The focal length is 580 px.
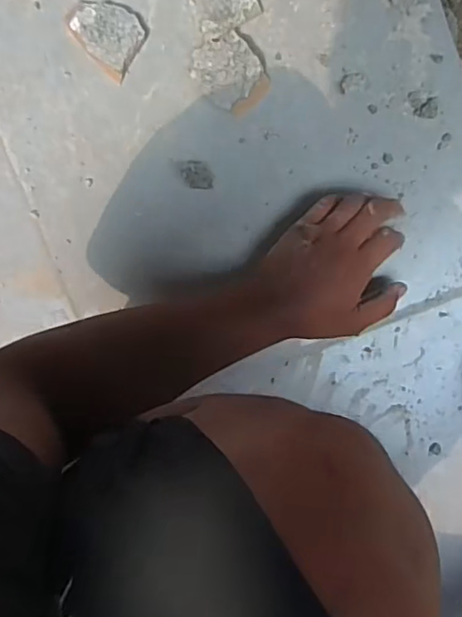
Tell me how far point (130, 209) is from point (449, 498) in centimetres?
41.2

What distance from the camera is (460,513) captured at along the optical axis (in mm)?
564

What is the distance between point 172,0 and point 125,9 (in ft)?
0.134

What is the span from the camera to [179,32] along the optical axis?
0.501m

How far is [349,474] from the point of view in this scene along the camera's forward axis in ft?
0.673

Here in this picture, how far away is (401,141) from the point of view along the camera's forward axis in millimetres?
504

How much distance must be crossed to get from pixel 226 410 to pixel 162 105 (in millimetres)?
350

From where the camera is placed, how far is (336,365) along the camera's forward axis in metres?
0.542

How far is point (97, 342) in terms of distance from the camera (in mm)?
354

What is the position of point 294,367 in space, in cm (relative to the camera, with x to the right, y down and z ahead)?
(6.2, 5.5, 54.7)

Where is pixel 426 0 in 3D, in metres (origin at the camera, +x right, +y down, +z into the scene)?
(0.173, -0.271, 0.485)

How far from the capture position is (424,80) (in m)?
0.495

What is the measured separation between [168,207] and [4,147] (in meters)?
0.152

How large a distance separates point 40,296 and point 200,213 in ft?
0.540

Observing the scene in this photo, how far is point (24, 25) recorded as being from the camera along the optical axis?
0.508 meters

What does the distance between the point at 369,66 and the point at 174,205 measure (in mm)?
214

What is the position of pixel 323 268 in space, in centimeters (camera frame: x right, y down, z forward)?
(7.6, -3.3, 46.1)

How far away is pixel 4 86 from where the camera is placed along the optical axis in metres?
0.514

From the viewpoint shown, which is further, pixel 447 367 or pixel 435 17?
pixel 447 367
